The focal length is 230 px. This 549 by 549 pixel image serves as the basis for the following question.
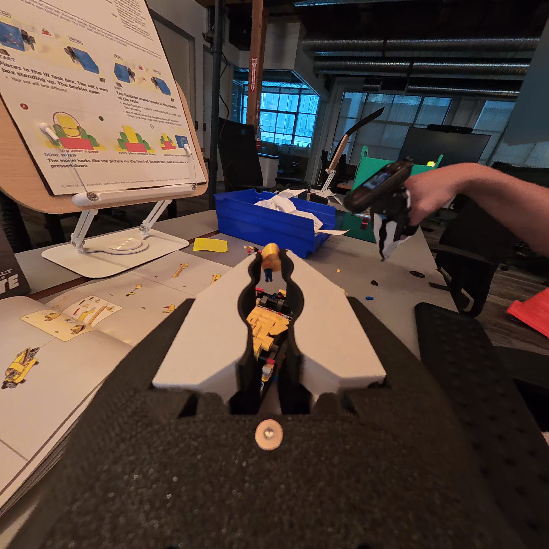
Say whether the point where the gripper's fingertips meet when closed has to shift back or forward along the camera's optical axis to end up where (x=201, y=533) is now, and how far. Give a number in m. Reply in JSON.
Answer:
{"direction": "back", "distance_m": 0.115}

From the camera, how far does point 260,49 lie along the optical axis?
12.002 ft

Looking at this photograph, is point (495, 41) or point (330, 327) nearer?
point (330, 327)

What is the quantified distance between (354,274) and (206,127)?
5555mm

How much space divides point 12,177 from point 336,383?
0.402 m

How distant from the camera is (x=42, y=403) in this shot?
7.11 inches

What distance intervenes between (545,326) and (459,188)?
212.3cm

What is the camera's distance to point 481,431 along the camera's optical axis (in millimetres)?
216

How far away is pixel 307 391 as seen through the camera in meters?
0.241

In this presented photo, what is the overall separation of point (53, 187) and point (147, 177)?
0.136 metres

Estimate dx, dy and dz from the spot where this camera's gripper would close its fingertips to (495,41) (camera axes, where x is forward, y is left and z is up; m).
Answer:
(3.470, -3.483, 3.644)

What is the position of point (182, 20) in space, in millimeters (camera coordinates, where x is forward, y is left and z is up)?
(3641, 1458, 4012)

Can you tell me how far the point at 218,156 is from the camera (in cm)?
489.1

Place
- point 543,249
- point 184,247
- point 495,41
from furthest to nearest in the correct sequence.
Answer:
point 495,41, point 184,247, point 543,249

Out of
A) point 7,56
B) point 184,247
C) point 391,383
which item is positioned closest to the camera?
point 391,383

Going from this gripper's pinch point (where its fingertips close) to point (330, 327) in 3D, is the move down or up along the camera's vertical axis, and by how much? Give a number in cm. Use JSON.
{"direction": "down", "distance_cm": 3.3}

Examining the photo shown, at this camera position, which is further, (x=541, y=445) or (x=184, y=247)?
(x=184, y=247)

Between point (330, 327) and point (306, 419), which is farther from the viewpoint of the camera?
point (330, 327)

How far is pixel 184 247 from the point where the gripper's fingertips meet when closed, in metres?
0.430

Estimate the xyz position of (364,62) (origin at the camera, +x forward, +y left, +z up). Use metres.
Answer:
(4.817, -1.887, 4.434)

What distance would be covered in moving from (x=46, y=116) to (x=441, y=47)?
19.708 ft

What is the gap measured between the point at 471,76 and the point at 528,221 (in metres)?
6.487

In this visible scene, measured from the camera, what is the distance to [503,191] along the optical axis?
0.358m

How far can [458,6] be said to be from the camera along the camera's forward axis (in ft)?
11.349

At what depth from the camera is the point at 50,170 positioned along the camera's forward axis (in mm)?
291

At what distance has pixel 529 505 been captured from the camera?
17.0 centimetres

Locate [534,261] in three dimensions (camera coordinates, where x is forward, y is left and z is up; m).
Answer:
(3.079, -3.476, 0.174)
